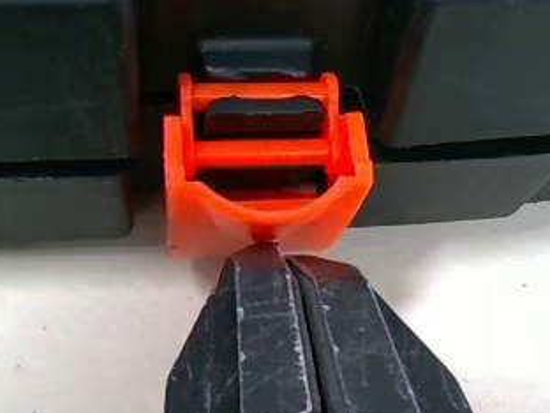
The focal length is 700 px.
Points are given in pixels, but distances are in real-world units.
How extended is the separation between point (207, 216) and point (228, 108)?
0.045ft

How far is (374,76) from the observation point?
9.5 centimetres

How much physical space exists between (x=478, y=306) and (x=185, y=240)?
59 millimetres

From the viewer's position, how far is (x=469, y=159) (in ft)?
0.352

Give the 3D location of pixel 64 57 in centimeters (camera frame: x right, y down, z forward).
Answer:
(-2.3, -1.6, 7.7)

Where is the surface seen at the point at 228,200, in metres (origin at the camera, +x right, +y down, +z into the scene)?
(-0.006, -0.001, 0.087)

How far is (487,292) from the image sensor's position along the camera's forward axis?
0.419ft

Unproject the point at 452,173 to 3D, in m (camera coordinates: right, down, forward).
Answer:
(0.028, -0.005, 0.112)

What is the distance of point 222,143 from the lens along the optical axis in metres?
0.087

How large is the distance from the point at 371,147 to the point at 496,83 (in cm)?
1.9

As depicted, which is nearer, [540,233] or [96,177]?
[96,177]

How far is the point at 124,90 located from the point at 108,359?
0.156 feet

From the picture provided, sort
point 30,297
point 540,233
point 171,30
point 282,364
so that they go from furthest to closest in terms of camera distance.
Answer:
point 540,233
point 30,297
point 171,30
point 282,364

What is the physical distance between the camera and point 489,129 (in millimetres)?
101

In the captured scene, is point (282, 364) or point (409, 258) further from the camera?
point (409, 258)

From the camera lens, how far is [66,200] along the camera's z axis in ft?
0.340

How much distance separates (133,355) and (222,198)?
0.128ft

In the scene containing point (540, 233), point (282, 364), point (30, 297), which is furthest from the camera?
point (540, 233)

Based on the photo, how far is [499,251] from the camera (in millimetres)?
133

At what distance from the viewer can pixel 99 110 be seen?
0.086 m

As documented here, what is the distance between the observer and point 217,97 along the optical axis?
0.089m

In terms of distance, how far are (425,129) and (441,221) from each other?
0.037m
